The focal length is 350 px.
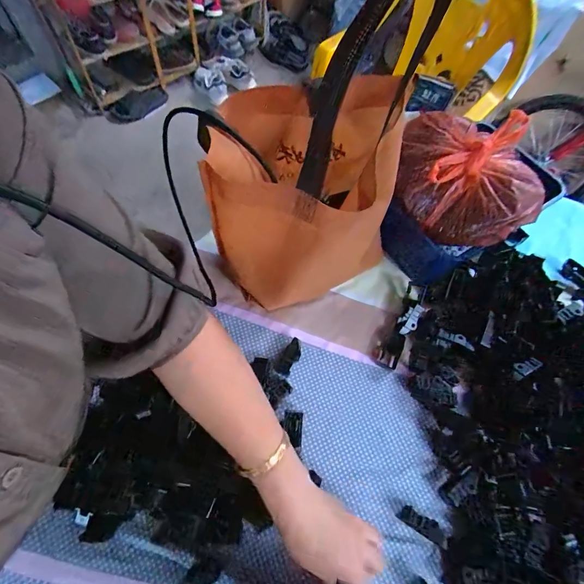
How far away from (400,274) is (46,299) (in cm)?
45.9

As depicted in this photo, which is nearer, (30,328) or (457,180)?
(30,328)

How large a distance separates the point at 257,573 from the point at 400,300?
370 mm

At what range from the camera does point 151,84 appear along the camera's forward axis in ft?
6.23

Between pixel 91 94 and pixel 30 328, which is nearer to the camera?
pixel 30 328

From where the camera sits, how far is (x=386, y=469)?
0.43 meters

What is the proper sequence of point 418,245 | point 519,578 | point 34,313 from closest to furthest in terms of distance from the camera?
point 34,313
point 519,578
point 418,245

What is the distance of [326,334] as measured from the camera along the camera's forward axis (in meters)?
0.49

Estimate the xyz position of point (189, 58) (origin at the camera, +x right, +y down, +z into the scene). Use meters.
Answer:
(-0.555, -1.272, 1.928)

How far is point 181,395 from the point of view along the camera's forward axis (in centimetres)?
31.8

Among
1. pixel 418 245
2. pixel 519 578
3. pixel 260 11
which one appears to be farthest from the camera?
pixel 260 11

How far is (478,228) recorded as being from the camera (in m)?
0.44

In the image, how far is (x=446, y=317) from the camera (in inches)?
18.94

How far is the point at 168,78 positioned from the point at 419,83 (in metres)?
1.36

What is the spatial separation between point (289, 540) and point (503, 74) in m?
1.42

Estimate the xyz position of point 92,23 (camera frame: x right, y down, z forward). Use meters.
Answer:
(-0.941, -1.264, 1.671)

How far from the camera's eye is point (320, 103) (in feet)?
1.24

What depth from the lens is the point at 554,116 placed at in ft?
5.32

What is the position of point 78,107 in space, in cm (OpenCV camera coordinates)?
(-113.6, -97.9, 188.4)

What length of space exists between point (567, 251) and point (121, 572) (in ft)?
2.50

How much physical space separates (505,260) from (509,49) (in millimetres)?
1490

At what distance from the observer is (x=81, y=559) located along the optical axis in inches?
14.35

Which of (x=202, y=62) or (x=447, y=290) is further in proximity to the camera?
(x=202, y=62)
